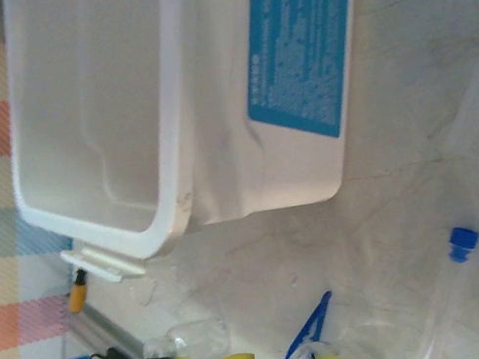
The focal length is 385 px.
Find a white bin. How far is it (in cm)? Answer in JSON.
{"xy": [97, 112], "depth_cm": 34.1}
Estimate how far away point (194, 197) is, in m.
0.181
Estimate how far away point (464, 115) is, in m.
0.240
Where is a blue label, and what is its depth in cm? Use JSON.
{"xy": [296, 59], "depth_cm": 23.1}
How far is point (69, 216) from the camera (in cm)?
25.2
